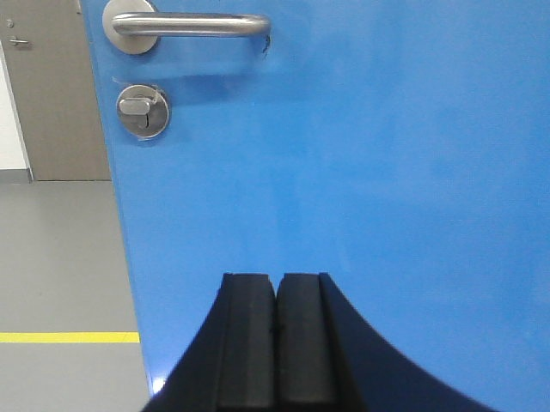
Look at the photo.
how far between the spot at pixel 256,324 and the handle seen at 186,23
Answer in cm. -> 30.2 centimetres
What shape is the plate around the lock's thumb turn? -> Round
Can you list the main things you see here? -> Two doors, door handles, a lock, a floor with a stripe, and a dark gripper
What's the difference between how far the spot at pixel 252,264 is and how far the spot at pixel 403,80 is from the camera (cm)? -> 7.7 centimetres
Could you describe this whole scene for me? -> A bright blue door with a metal lever handle and a round lock below it fills most of the view. To its left, a grey floor with a yellow stripe leads to a grey-brown door in the background. The dark fingers of a gripper poke up from the bottom of the picture.
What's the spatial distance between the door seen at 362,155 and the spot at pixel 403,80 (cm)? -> 8.3 centimetres
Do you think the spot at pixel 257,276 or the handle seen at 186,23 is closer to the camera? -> The spot at pixel 257,276
